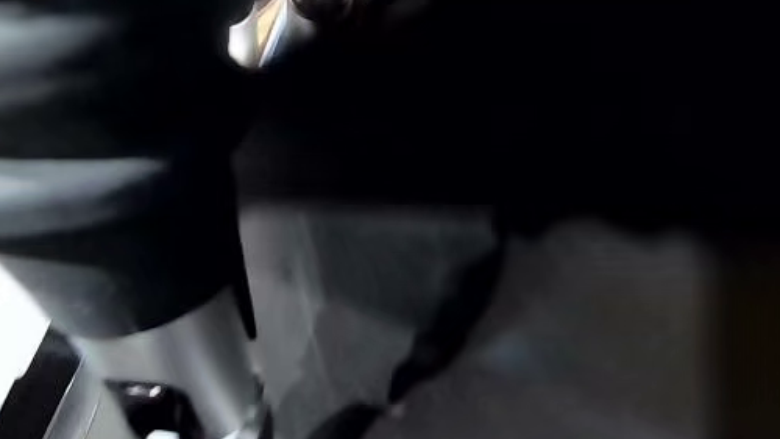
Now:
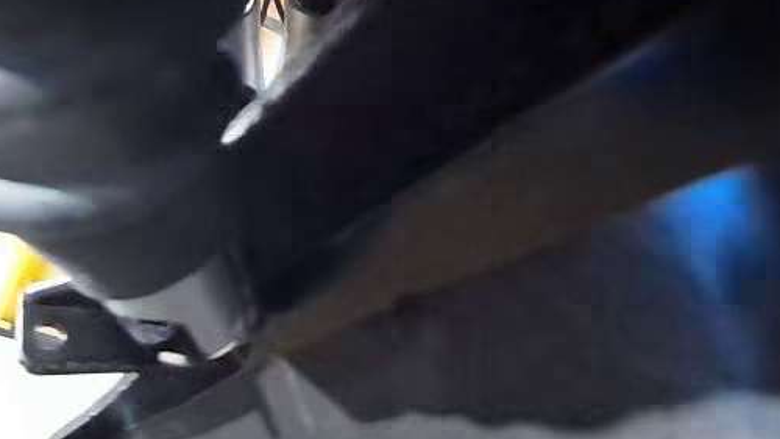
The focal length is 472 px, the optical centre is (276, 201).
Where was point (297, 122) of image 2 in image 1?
moved
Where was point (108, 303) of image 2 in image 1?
on the gripper
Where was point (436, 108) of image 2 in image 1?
moved
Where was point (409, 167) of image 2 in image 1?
moved
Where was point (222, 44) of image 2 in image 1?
on the gripper
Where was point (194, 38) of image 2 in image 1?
on the gripper
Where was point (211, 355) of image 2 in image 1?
on the gripper
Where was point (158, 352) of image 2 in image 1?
on the gripper
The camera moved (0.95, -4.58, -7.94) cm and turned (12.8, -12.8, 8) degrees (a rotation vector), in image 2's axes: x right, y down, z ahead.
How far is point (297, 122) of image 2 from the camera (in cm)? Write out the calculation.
Match in image 1: it moved, so can't triangulate
Estimated depth: about 8.3 cm
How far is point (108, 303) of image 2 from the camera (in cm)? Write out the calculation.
Match in image 1: it moves with the camera, so can't triangulate
Estimated depth: about 8.2 cm
